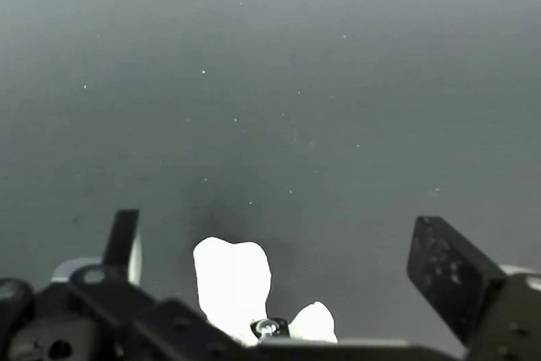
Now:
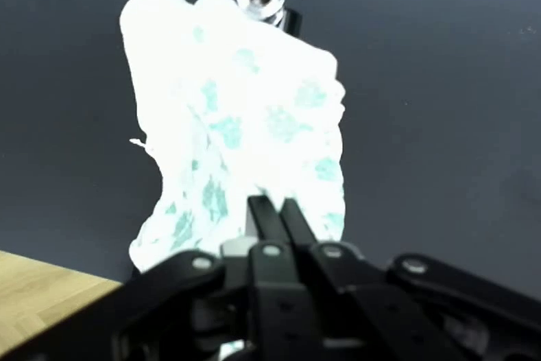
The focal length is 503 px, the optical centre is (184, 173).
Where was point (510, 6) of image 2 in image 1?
[418, 181]
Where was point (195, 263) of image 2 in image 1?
on the gripper
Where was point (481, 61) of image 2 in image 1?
[416, 218]
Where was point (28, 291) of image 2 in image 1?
out of view
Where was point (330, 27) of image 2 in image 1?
[306, 235]
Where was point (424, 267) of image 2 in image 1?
on the gripper
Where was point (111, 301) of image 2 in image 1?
on the gripper
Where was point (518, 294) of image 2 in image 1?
on the gripper
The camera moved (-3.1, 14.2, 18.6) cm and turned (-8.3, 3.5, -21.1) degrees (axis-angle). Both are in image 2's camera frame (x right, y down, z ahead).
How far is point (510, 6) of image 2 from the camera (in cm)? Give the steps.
In image 1: (418, 181)
Lens distortion: small
Without the rotation = (418, 181) rotated by (8.3, -3.5, 21.1) degrees = (377, 186)
Disparity in y = 186 - 6 = 180 px
Pixels from centre = 186 - 173 = 13 px
Depth = (focal length · move down - pixels from centre · move ahead) / disparity = (503 · 14.2 - 13 · 18.6) / 180 = (7142.6 - 241.8) / 180 = 6900.8 / 180 = 38.3 cm
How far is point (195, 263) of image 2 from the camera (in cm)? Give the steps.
In image 1: it moves with the camera, so can't triangulate
Depth by eye ≈ 11.9 cm
